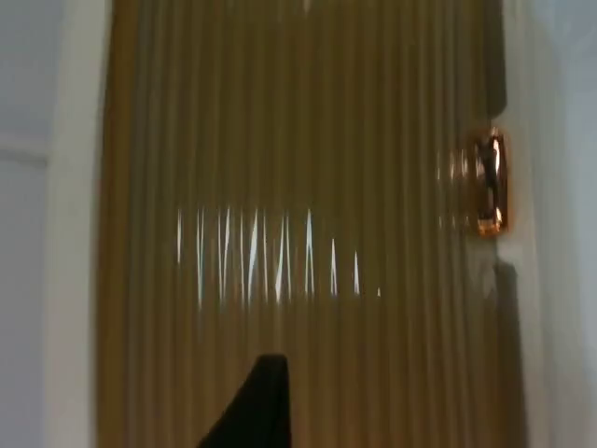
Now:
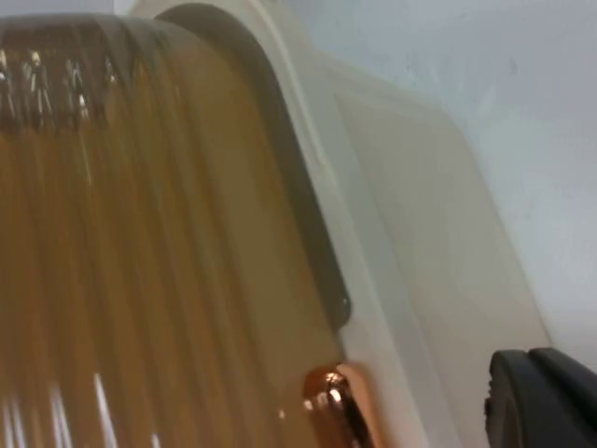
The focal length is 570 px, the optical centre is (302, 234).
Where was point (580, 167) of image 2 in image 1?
out of view
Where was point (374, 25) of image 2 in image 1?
out of view
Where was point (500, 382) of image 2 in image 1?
on the gripper
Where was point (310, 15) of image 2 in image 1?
out of view
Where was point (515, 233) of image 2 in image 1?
[579, 138]
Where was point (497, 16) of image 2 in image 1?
out of view
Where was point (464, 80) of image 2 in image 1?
[582, 26]
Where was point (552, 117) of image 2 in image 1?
out of view
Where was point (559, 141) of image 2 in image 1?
out of view
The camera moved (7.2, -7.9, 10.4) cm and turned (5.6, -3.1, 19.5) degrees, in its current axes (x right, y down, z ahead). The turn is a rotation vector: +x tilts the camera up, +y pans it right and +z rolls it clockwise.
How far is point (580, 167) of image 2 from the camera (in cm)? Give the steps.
Same point in image 1: out of view, so can't triangulate
Depth by eye ~ 21.9 cm
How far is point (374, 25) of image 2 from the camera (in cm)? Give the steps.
Same point in image 1: out of view, so can't triangulate
Depth by eye ~ 29.1 cm
